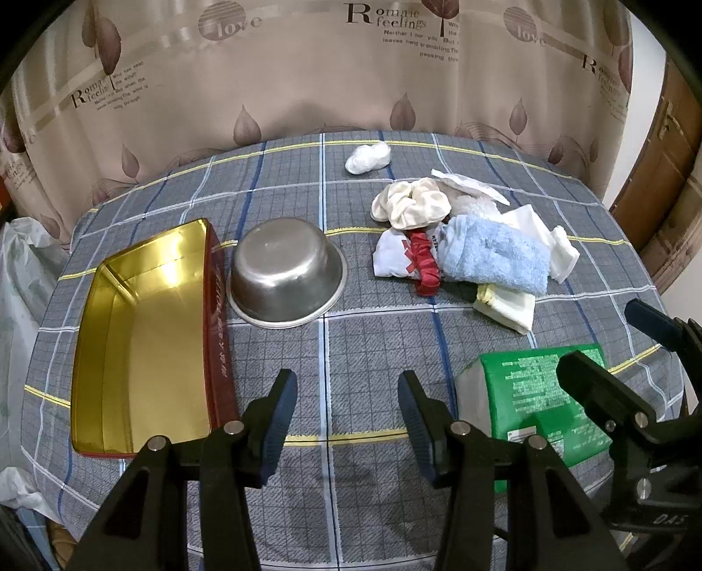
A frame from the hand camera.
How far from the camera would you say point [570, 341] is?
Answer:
21.7 centimetres
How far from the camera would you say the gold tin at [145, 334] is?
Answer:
23.6 centimetres
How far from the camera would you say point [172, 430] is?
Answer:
18.4 centimetres
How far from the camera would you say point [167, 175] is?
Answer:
40.6 centimetres
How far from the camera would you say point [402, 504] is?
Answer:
15.4 centimetres
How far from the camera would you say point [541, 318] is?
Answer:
23.5 centimetres
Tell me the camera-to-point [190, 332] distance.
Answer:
23.7 centimetres
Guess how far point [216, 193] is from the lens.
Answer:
35.4 centimetres
